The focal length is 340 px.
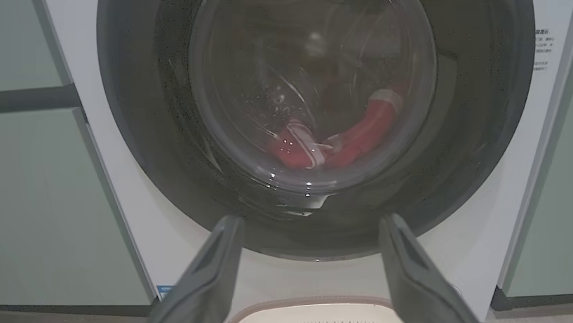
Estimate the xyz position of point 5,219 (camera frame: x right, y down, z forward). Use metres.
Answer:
(-0.490, 0.101, 0.625)

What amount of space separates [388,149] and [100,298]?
2.065 ft

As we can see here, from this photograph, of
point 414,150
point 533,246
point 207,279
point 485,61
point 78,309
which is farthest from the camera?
point 78,309

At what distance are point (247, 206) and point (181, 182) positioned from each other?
0.314 ft

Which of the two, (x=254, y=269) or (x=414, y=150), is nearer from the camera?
(x=414, y=150)

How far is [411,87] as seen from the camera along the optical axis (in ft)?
1.550

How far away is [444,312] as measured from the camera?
0.209 feet

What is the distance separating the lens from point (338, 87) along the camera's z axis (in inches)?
20.88

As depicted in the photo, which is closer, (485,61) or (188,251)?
(485,61)

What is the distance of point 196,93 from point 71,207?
0.309 meters

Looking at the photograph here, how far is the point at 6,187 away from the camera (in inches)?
23.45

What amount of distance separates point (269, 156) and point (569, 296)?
641 millimetres

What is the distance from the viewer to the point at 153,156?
0.477 metres

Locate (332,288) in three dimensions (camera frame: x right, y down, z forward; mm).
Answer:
(82, 230, 598)

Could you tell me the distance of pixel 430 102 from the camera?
1.449 ft

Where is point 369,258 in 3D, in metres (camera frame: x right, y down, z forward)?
(0.142, 0.164, 0.561)

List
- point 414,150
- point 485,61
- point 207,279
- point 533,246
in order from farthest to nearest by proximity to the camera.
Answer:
point 533,246 > point 414,150 > point 485,61 > point 207,279

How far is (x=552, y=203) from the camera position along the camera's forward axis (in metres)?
0.499

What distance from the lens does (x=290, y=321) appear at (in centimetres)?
57.1

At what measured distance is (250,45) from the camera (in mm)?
489

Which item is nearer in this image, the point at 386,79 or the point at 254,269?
the point at 386,79

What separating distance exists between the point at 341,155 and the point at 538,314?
56.9cm

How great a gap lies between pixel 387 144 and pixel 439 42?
0.159m
